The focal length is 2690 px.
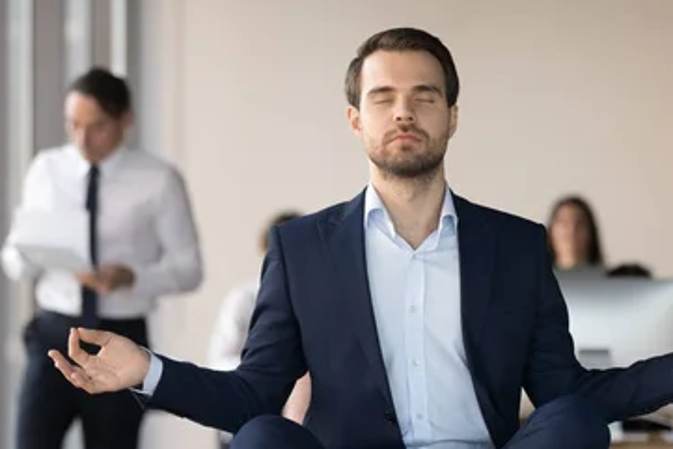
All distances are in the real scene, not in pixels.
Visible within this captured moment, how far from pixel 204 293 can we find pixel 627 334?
9368 mm

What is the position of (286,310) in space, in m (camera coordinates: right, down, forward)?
(-0.09, 0.15, 4.81)

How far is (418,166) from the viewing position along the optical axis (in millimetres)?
4723

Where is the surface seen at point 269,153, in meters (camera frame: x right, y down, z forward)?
(-0.41, -0.44, 16.61)

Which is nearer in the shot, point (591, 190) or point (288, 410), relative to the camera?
point (288, 410)

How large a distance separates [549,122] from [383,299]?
11.7m

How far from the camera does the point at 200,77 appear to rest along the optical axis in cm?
1663

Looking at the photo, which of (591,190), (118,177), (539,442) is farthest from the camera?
(591,190)

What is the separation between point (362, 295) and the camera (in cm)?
476

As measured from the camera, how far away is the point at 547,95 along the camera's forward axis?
1645 centimetres

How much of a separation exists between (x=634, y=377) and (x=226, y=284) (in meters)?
12.0

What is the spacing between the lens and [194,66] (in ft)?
54.6

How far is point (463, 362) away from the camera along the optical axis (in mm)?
4797

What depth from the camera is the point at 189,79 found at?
54.5 feet

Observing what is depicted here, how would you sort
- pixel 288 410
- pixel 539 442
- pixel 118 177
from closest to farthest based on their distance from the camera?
pixel 539 442 → pixel 288 410 → pixel 118 177

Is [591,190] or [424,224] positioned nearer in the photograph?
[424,224]

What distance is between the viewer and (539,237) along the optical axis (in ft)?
16.2

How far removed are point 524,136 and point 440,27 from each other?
850 millimetres

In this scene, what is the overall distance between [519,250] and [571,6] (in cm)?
1166

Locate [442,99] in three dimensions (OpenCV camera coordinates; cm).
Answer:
(19, -22, 479)

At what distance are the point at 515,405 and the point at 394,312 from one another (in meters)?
0.28

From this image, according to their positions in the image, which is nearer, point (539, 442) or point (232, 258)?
point (539, 442)

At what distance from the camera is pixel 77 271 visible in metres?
8.66
